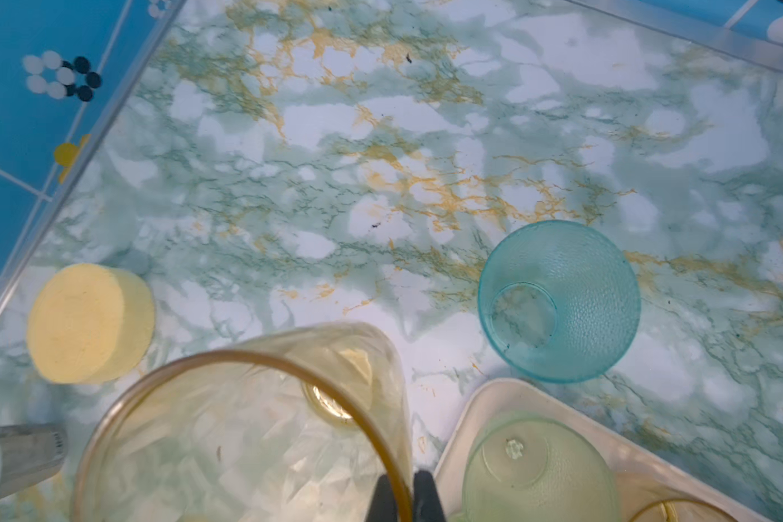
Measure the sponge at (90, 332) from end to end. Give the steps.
Actual span: about 10.0 cm
Edges: (90, 264), (90, 382)
Span in the image = 382 - 264 = 118 px
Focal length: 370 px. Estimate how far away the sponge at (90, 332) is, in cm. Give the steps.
Distance = focal length * actual span / span in the image = 370 * 10.0 / 118 = 31.4 cm
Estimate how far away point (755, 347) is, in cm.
27.3
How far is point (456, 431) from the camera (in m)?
0.292
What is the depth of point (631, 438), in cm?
27.8
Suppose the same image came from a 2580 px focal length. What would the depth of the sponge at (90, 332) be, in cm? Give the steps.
Distance = focal length * actual span / span in the image = 2580 * 10.0 / 118 = 218.6 cm
